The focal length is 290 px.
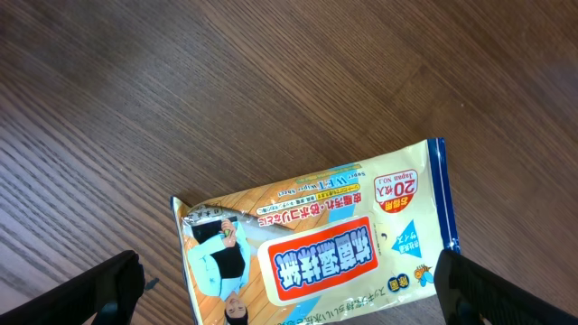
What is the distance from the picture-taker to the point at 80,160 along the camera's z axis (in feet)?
0.713

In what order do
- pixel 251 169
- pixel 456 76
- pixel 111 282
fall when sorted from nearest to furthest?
pixel 111 282, pixel 251 169, pixel 456 76

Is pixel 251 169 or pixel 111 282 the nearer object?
pixel 111 282

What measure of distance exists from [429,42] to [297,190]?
174 millimetres

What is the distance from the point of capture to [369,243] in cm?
23.1

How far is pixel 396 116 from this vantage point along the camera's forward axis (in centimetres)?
25.4

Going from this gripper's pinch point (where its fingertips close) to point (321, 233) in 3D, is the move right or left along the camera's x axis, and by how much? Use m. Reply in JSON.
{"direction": "right", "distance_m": 0.025}

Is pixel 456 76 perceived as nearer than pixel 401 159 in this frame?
No

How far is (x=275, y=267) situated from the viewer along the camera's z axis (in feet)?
0.689

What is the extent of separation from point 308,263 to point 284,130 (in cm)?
10.4

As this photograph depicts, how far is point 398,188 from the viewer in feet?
0.771

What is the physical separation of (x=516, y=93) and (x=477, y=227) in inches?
5.17

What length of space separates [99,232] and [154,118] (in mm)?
97

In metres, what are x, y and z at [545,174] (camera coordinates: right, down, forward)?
(0.249, 0.011, 0.283)

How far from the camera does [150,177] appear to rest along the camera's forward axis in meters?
0.226

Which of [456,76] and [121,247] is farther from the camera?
[456,76]

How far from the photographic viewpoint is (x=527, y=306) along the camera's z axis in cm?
6.1

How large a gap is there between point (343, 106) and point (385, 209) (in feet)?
0.299

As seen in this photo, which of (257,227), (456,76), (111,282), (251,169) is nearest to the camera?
(111,282)

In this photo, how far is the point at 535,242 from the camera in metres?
0.287

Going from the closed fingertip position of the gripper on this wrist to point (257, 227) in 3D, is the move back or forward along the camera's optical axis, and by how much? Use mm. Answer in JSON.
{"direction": "forward", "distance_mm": 113}

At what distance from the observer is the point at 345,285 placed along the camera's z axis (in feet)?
0.723

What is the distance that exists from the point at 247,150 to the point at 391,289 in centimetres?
16.1

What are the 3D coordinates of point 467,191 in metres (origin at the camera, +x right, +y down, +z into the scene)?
(0.165, 0.027, 0.271)

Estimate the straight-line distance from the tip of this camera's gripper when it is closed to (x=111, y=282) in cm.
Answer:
5.0

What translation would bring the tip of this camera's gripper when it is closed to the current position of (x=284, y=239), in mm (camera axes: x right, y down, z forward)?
(-3, 21, 115)

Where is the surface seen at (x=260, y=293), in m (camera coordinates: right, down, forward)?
(-0.021, 0.094, 0.211)
